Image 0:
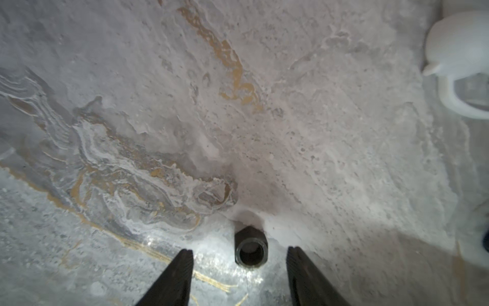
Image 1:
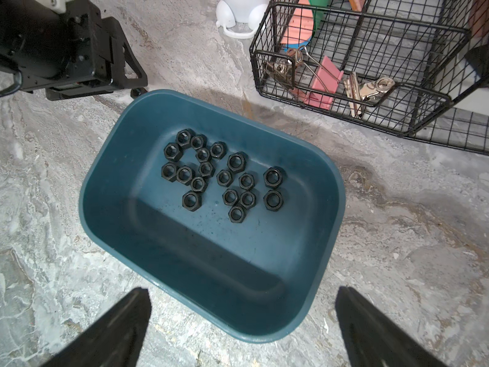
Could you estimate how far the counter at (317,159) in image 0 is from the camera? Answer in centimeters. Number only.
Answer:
11.2
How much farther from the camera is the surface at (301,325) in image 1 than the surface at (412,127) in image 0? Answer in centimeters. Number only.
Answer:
10.2
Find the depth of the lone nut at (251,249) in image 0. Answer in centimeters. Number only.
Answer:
11.3
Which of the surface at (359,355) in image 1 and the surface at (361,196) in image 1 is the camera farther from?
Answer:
surface at (361,196) in image 1
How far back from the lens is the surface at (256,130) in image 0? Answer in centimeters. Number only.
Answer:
10.7
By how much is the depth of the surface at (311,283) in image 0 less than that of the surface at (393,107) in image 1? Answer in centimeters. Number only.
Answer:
18.1
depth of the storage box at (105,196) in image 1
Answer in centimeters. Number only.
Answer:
23.7
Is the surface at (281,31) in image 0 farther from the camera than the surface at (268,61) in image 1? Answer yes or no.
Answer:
No.
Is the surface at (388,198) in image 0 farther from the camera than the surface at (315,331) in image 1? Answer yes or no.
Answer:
No.
